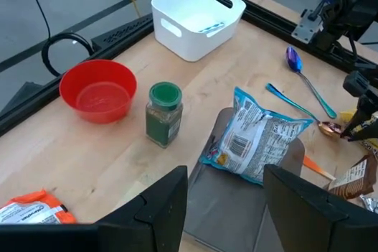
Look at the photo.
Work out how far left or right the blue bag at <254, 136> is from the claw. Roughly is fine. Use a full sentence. The off-center distance of the blue bag at <254, 136> from the gripper centerline is 6 cm right.
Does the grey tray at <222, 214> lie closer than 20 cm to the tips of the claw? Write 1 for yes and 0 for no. 0
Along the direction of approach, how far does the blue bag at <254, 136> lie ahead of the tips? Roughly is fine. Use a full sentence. Along the gripper's pointing direction, the blue bag at <254, 136> lies ahead of the fingertips by 20 cm.
